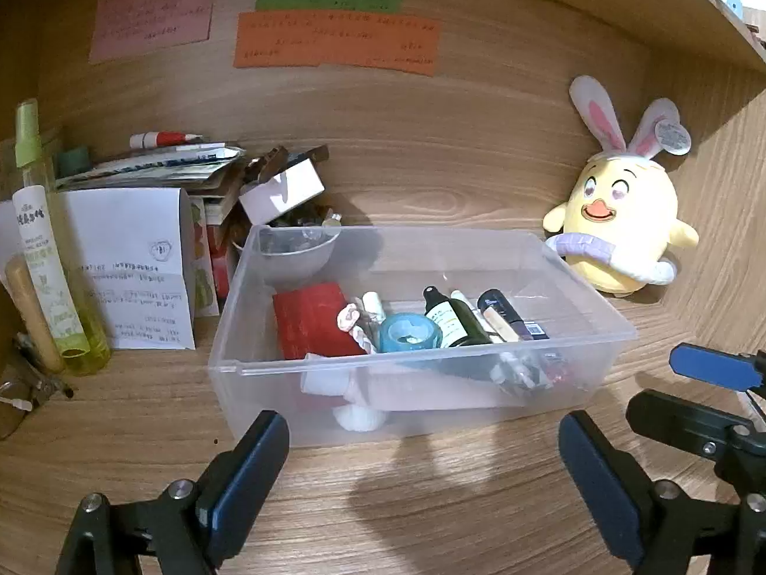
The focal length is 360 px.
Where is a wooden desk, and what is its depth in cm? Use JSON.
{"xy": [424, 553], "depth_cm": 15.8}
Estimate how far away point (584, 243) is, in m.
0.36
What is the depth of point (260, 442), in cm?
9.0
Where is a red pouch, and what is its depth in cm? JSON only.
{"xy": [312, 324], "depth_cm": 24.3}
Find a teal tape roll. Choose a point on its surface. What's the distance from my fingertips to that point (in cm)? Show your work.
Where the fingertips would meet: pixel (423, 411), depth ≈ 13.1 cm
Teal tape roll: pixel (409, 334), depth ≈ 24.5 cm
Ahead = object depth - fingertip depth = 24.5 - 13.1 = 11.4 cm
Right of the fingertips ≈ -1.0 cm
Down from the fingertips ≈ -2.3 cm
Straight-line distance = √(ahead² + right² + down²) = √(11.4² + (-1.0)² + (-2.3)²) = 11.7 cm
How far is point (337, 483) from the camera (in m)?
0.18
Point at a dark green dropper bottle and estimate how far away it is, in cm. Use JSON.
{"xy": [456, 318], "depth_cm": 25.1}
